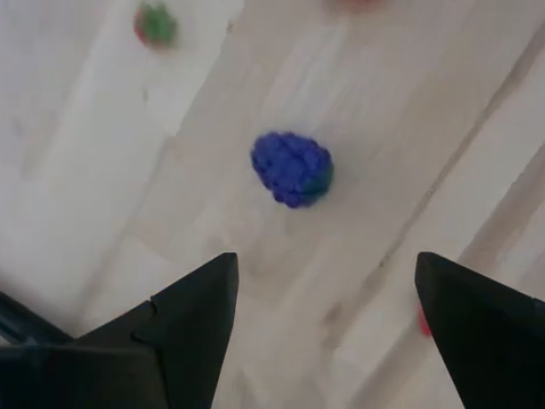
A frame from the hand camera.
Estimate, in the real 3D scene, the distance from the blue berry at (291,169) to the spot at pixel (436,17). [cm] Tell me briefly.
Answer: 14.7 cm or so.
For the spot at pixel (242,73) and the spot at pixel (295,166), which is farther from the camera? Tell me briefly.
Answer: The spot at pixel (242,73).
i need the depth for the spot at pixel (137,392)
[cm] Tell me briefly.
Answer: That's 5.3 cm.
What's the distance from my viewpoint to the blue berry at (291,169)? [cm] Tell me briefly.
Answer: Close to 23.9 cm.
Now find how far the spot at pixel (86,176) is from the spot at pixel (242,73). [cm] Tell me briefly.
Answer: Just about 15.8 cm.
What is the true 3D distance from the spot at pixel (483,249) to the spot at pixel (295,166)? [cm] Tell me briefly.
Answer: Just about 15.4 cm.
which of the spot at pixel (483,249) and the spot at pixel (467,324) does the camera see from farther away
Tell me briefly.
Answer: The spot at pixel (483,249), by depth.
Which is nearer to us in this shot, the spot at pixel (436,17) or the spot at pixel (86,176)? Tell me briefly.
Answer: The spot at pixel (436,17), I think.
